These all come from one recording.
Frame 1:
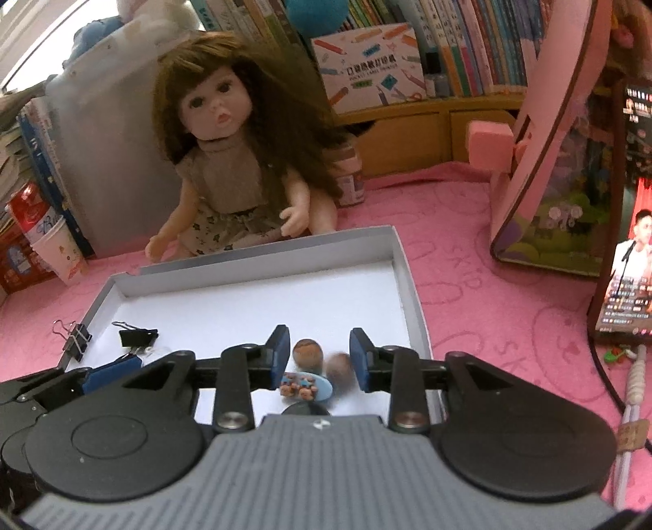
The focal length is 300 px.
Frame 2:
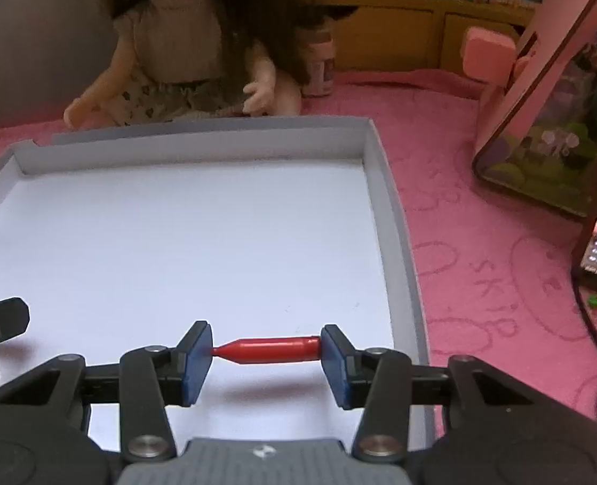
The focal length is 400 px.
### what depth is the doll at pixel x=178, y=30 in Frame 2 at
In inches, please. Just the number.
11.0

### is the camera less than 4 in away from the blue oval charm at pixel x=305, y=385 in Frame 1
No.

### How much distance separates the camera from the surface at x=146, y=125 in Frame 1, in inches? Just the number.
12.6

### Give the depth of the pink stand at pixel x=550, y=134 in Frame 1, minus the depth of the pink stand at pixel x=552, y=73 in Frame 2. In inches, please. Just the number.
-2.2

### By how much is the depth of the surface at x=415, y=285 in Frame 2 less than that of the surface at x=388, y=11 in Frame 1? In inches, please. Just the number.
4.4

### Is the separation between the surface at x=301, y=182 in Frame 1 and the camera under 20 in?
Yes.

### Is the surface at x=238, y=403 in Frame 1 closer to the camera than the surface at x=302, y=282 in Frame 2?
Yes.

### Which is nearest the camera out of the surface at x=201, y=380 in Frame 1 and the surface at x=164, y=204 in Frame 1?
surface at x=201, y=380 in Frame 1

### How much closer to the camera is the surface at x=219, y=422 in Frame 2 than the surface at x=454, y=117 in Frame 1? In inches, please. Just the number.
5.7

